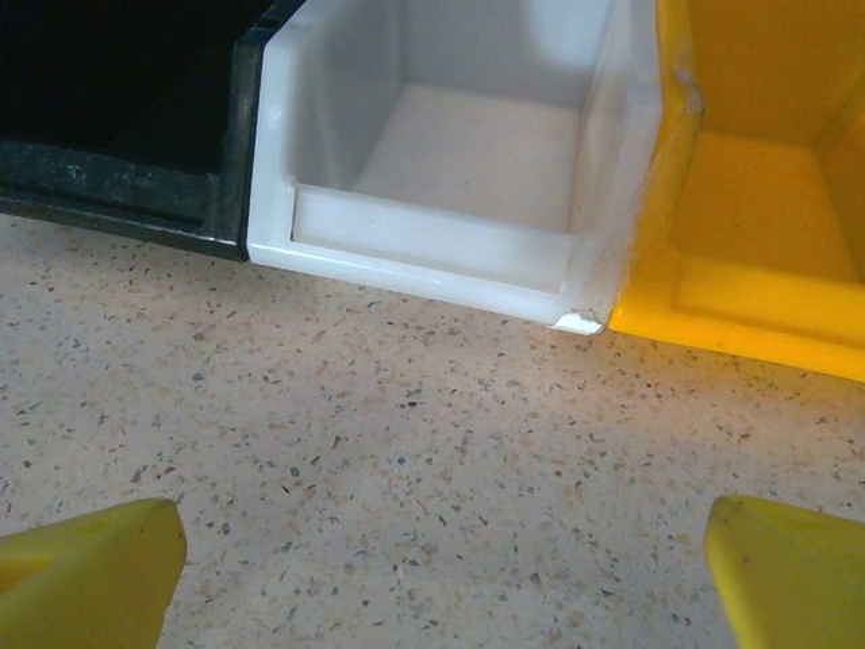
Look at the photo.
If I'm the end effector, what's the offset to the white bin at pixel (454, 148) from my fingertips (m)? -> 0.008 meters right, 0.037 meters up, 0.211 meters forward
What forward advance puts the fingertips level with the yellow bin at pixel (734, 73) (m)? -> 0.225 meters
Report the distance the black bin at pixel (130, 95) lies ahead of the fingertips along the gripper's heading. (Unit: m) -> 0.208 meters
Is the yellow bin at pixel (734, 73) found on the right side of the jaws from the camera's view? Write 1 for yes and 0 for no. -> 1
Which way, up or down in its own camera frame, should the end effector shift to point directly at the black bin at pixel (130, 95)? -> Up
Checking alignment with the black bin at pixel (130, 95): does the arm go left or right? -> Left
